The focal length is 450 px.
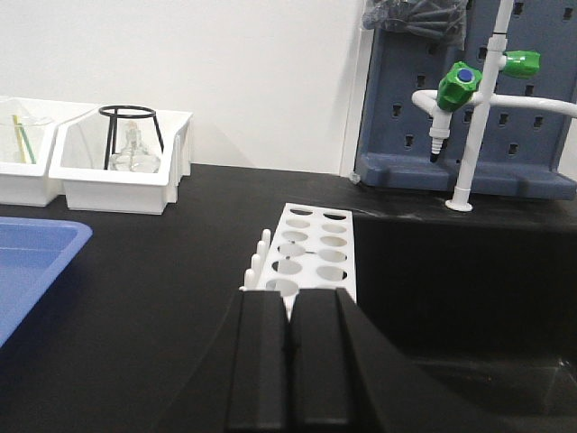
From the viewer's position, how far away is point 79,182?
0.607 m

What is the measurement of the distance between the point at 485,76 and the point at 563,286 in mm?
379

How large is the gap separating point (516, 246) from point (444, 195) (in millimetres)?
146

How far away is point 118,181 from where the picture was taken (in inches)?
23.45

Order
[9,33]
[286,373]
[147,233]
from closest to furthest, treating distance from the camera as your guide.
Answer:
[286,373] → [147,233] → [9,33]

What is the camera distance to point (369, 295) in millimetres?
758

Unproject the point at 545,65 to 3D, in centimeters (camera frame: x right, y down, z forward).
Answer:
(46.5, -25.4, 81.7)

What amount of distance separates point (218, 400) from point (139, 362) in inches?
12.89

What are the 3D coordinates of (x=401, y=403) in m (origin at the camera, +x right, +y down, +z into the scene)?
(0.017, 0.031, 0.070)

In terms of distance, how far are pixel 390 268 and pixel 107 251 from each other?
44.0cm

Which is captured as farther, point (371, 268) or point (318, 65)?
point (318, 65)

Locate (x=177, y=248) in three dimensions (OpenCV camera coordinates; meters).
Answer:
(-0.139, 0.054, 0.553)

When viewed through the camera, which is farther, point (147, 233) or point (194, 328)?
point (147, 233)

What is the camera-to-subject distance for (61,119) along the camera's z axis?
78.2cm

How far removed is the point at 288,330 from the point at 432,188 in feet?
2.464

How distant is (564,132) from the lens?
86.2cm

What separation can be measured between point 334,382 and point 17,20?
3.052 ft

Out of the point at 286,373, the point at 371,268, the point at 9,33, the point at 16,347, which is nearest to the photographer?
the point at 286,373

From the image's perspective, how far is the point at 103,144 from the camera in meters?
0.745

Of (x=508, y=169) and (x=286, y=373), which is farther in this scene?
(x=508, y=169)

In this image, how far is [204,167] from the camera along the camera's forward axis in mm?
870

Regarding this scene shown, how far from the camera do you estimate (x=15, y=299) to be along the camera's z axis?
1.401ft

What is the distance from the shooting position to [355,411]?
7.6cm
